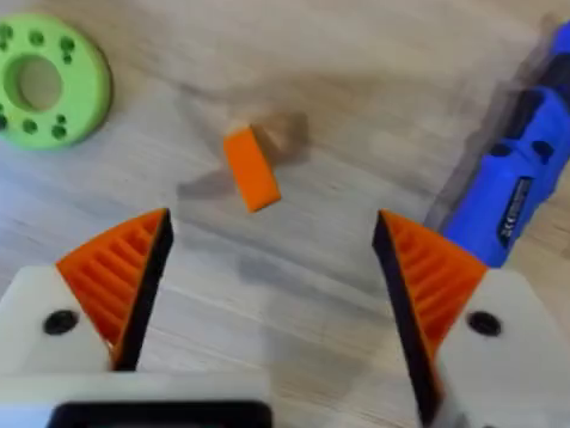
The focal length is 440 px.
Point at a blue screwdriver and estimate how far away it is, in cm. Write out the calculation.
Position in the image: (531, 171)
Edge pixels: (507, 122), (567, 158)
Size in the image = sqrt((567 - 507)^2 + (158 - 122)^2) = 70 px
True size: about 4.5 cm
Depth = focal length * true size / size in the image = 440 * 4.5 / 70 = 28.3 cm
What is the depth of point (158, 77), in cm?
30.4
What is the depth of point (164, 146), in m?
0.316
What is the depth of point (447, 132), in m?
0.325
